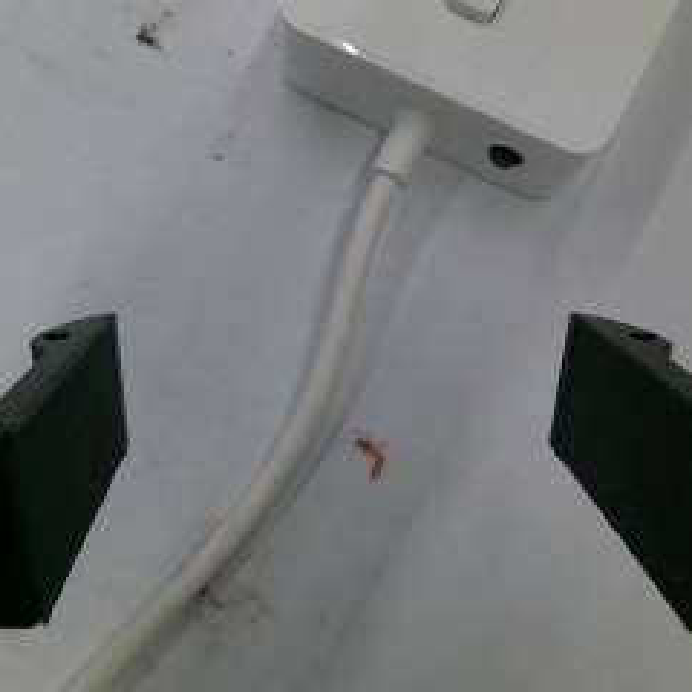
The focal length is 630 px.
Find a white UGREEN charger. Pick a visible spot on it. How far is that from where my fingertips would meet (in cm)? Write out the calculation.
Where the fingertips would meet: at (339, 387), depth ≈ 11.4 cm
White UGREEN charger: at (520, 70), depth ≈ 14.7 cm
Forward = object depth - fingertip depth = 14.7 - 11.4 = 3.3 cm
Right of the fingertips ≈ 4.6 cm
Down from the fingertips ≈ -7.2 cm
Straight-line distance = √(forward² + right² + down²) = √(3.3² + 4.6² + (-7.2)²) = 9.2 cm
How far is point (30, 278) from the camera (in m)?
0.177
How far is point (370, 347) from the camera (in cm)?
17.0
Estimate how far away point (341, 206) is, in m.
0.175
